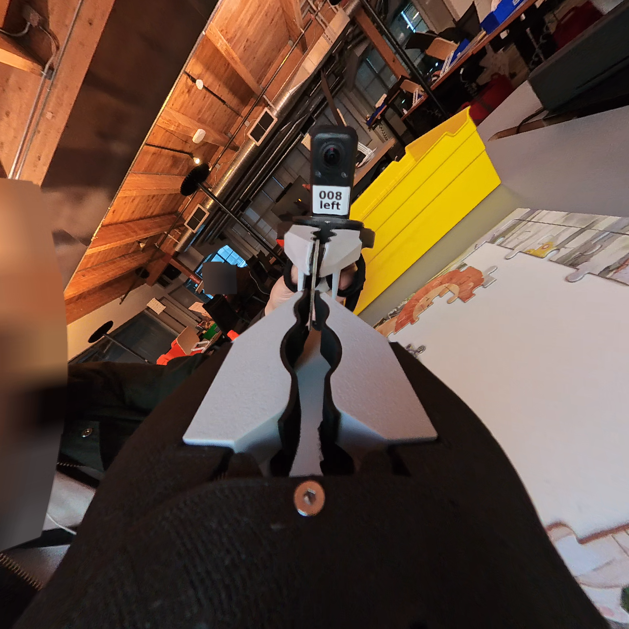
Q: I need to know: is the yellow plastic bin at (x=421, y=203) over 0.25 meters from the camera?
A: yep
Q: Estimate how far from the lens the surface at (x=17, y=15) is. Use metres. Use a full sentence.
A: Along the camera's viewing axis, the surface at (x=17, y=15) is 2.063 meters out.
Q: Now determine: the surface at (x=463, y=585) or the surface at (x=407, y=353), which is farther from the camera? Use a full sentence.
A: Between the surface at (x=463, y=585) and the surface at (x=407, y=353), the more distant from the lens is the surface at (x=407, y=353).
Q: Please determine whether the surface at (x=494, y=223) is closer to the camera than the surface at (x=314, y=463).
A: nope
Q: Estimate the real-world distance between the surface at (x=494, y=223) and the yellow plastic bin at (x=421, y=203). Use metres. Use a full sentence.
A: The Euclidean distance from the surface at (x=494, y=223) to the yellow plastic bin at (x=421, y=203) measures 0.089 meters.
